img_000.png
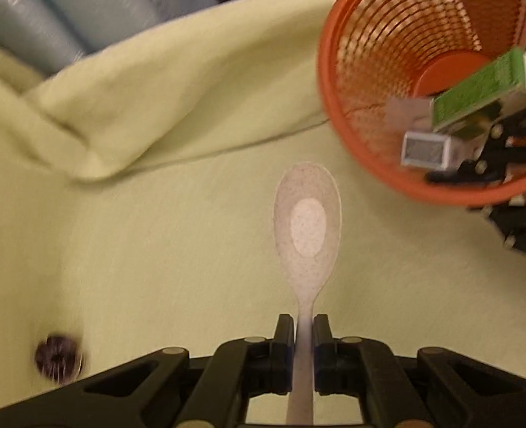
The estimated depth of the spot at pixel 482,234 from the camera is 32 cm.
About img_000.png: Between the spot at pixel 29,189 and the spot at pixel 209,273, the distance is 25 cm.
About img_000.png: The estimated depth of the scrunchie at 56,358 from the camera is 35 cm.
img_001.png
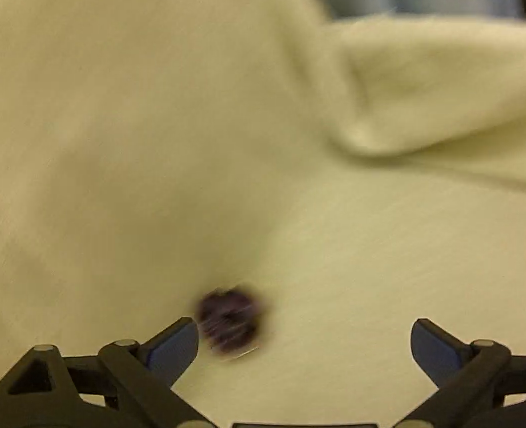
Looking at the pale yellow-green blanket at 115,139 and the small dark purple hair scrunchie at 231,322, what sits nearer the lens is the pale yellow-green blanket.
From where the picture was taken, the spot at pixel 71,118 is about 20 cm away.
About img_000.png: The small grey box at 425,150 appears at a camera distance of 27 cm.
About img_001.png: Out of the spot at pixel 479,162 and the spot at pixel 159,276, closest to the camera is the spot at pixel 159,276.
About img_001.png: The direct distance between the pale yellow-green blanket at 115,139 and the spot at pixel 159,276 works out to 11 cm.
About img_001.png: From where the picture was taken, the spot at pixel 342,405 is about 23 cm away.
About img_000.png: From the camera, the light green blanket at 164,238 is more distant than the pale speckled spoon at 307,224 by 27 cm.
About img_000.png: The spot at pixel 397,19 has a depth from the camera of 31 cm.
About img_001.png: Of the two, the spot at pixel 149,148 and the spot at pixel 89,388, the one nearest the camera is the spot at pixel 89,388.
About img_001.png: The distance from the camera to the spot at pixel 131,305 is 25 cm.
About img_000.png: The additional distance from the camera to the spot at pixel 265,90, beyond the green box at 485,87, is 19 cm.
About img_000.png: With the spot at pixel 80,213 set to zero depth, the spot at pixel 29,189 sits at -7 cm.
